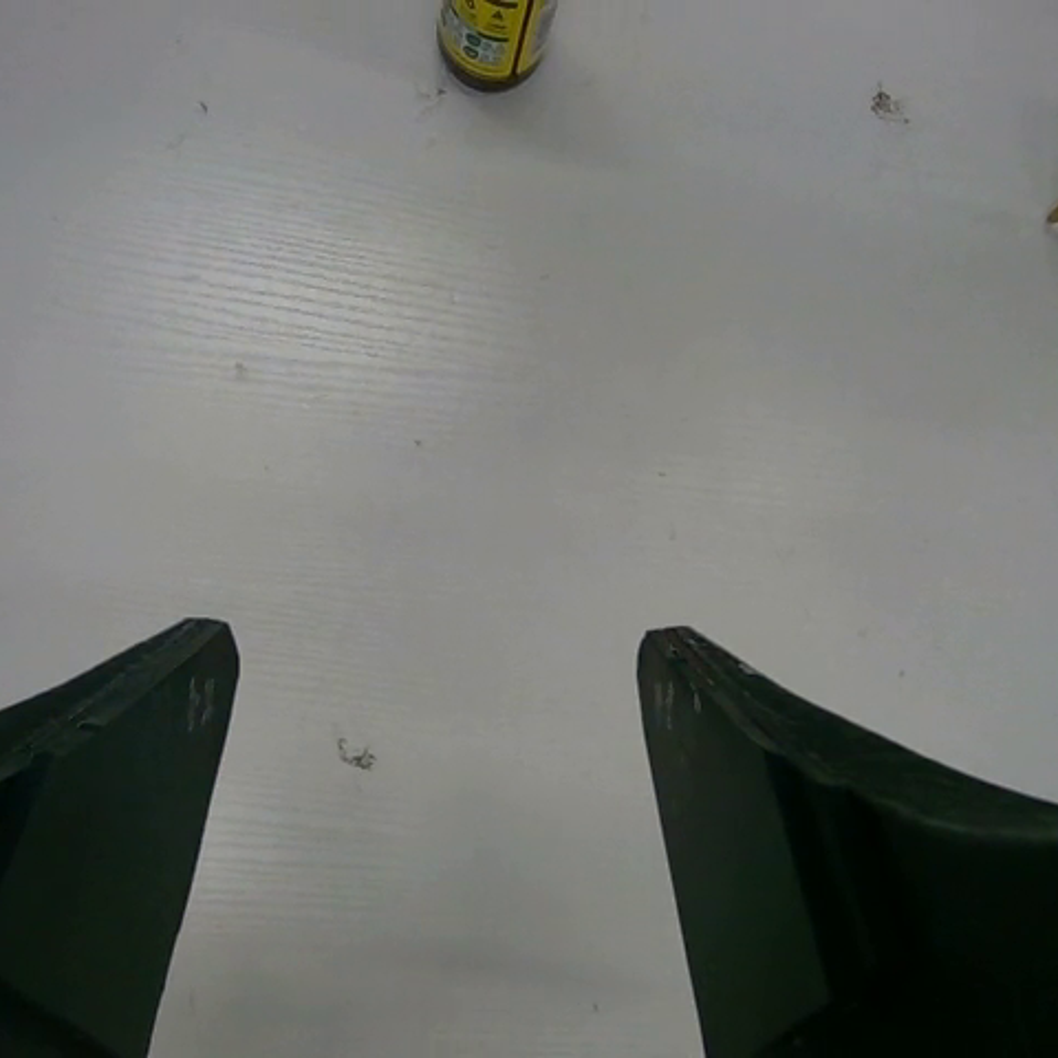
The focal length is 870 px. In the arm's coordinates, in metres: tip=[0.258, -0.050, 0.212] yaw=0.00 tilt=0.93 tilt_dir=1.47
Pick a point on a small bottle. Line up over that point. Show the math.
Small bottle: at (490, 38)
Where the gripper would land: (389, 603)
Error right in the picture ~ 0.034 m
Error up in the picture ~ 0.208 m
Picture right, in the arm's axes = (cos(yaw), sin(yaw)) = (cos(0.00), sin(0.00)) = (1.000, 0.000)
Picture up, in the arm's axes = (-sin(yaw), cos(yaw)) = (0.000, 1.000)
Move = error right * picture right + error up * picture up = 0.034 * (1.000, 0.000) + 0.208 * (0.000, 1.000) = (0.034, 0.208) m
Goal = tip + move = (0.258, -0.050) + (0.034, 0.208) = (0.292, 0.158) m
Distance to move = sqrt(0.034**2 + 0.208**2) = 0.211 m
Lined up before moving (within 0.02 m)? 0.211 >= 0.02, so no
